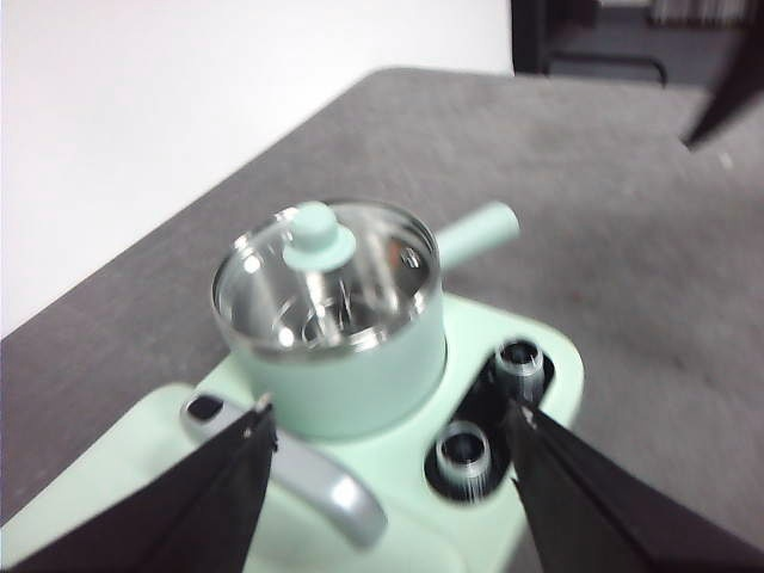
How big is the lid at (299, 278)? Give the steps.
Physical size ≈ 15.6 cm
Edge pixels: (214, 282), (438, 273)
Size in pixels = sqrt((438 - 214)^2 + (282 - 273)^2) = 224 px
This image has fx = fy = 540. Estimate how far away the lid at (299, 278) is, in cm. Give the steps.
Distance = focal length * physical size / size in pixels = 540 * 15.6 / 224 = 37.6 cm
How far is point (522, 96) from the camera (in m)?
0.85
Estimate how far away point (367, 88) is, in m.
0.97
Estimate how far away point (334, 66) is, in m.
0.94
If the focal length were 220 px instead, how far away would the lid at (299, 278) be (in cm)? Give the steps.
Distance = focal length * physical size / size in pixels = 220 * 15.6 / 224 = 15.3 cm
